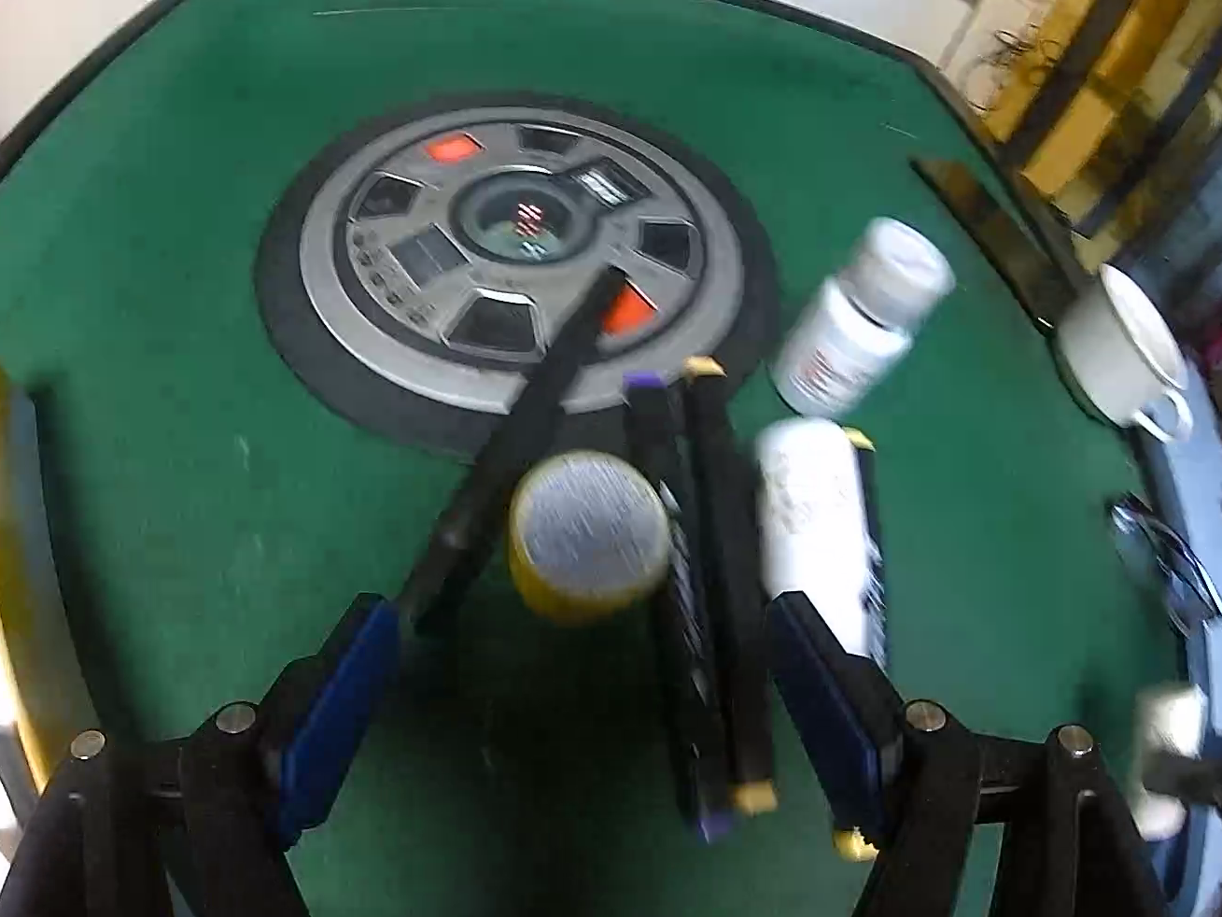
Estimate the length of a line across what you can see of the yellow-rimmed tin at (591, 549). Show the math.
Actual size ≈ 4.2 cm
Opposite edges: (552, 456), (617, 611)
Size in pixels = √((617 − 552)² + (611 − 456)²) = 168 px
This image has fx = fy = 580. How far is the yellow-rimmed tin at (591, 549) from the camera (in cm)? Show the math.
Distance from the camera = focal length × actual size / size in pixels = 580 × 4.2 / 168 = 14.5 cm
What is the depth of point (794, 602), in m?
0.10
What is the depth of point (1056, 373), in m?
0.26
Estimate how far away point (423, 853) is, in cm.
12.2
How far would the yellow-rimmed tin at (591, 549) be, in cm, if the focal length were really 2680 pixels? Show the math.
Distance from the camera = focal length × actual size / size in pixels = 2680 × 4.2 / 168 = 67.0 cm
